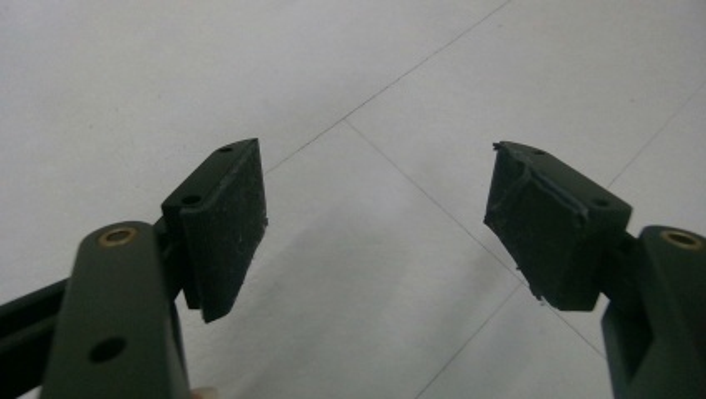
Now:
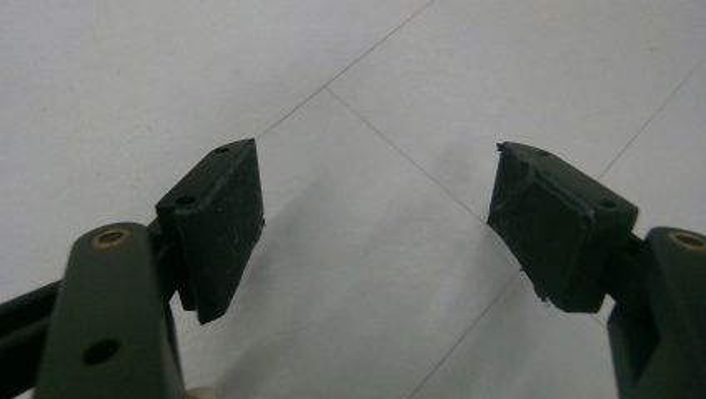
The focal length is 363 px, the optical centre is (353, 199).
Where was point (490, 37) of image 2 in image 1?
[491, 82]
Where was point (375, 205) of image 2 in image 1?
[386, 225]
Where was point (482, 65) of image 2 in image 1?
[483, 106]
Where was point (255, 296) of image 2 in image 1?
[275, 303]
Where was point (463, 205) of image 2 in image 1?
[465, 229]
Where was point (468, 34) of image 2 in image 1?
[472, 78]
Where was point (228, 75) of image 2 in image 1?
[258, 104]
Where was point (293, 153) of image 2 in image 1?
[314, 176]
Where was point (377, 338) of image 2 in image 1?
[385, 345]
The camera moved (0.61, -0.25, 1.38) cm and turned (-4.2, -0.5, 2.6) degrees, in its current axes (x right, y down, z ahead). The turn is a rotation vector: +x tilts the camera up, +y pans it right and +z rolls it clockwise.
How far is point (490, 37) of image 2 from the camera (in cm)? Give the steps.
In image 1: (491, 82)
Lens distortion: small
With the camera's turn undone = (491, 82) rotated by (4.2, 0.5, -2.6) degrees = (492, 45)
Disparity in y = 45 - 37 = 8 px, too small to triangulate
Depth by eye ≈ 14.1 cm
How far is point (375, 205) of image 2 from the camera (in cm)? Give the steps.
In image 1: (386, 225)
Lens distortion: small
With the camera's turn undone = (386, 225) rotated by (4.2, 0.5, -2.6) degrees = (390, 197)
Disparity in x = 390 - 375 = 15 px
Pixels from centre = 390 - 353 = 37 px
Depth = (focal length * move right - pixels from centre * move ahead) / disparity = (363 * 0.61 - 37 * 1.38) / 15 = (221.43 - 51.06) / 15 = 170.37 / 15 = 11.4 cm
